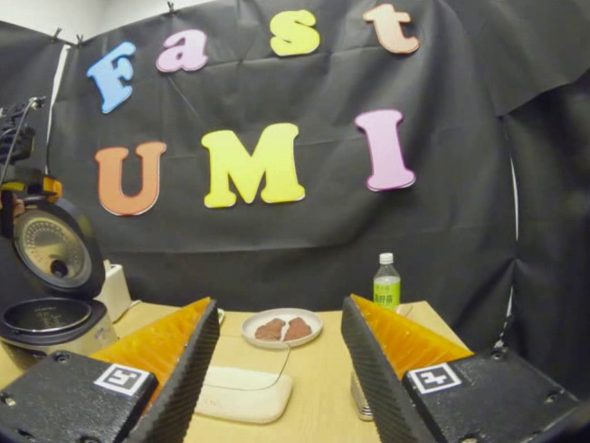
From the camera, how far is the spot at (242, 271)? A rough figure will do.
96 centimetres
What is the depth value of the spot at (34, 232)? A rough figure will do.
40 centimetres
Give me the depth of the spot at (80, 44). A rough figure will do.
87 centimetres
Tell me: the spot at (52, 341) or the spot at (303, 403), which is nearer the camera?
The spot at (52, 341)
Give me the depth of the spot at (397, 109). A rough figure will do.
86 centimetres
